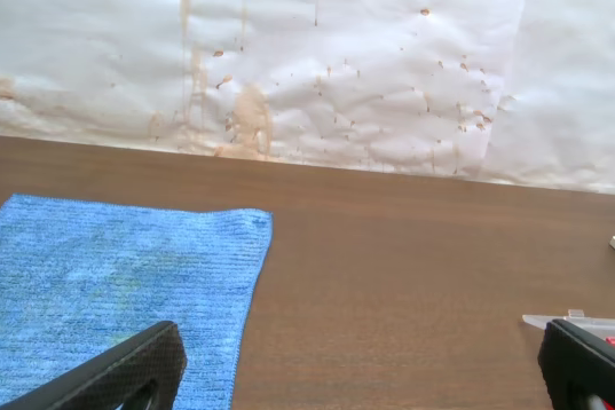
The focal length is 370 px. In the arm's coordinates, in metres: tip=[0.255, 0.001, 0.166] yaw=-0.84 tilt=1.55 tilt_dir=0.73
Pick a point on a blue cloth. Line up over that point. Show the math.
Blue cloth: at (110, 268)
Going straight down, the gripper lands: below the image
Error right in the image ≈ -0.221 m
Error up in the image ≈ 0.195 m
Image right, in the arm's axes = (cos(yaw), sin(yaw)) = (cos(-0.84), sin(-0.84)) = (0.667, -0.745)
Image up, in the arm's axes = (-sin(yaw), cos(yaw)) = (0.745, 0.667)
Move = error right × image right + error up × image up = -0.221 × (0.667, -0.745) + 0.195 × (0.745, 0.667) = (-0.002, 0.295) m
New position = tip + move = (0.255, 0.001) + (-0.002, 0.295) = (0.253, 0.296) m
Distance to move = √((-0.002)² + 0.295²) = 0.295 m
Lined up to begin with (within 0.02 m)? 0.295 ≥ 0.02, so no
